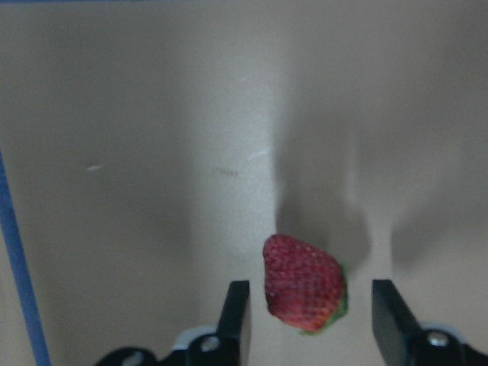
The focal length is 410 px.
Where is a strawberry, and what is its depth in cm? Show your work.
Pixel: (305, 278)
Endpoints: (302, 242), (308, 332)
Size in the image = √((308 - 302)² + (332 - 242)²) = 90 px
Physical size ≈ 3.2 cm
Depth = focal length × physical size / size in the image = 410 × 3.2 / 90 = 14.6 cm
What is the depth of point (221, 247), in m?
0.179
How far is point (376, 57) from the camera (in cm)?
14.3
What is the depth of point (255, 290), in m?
0.183
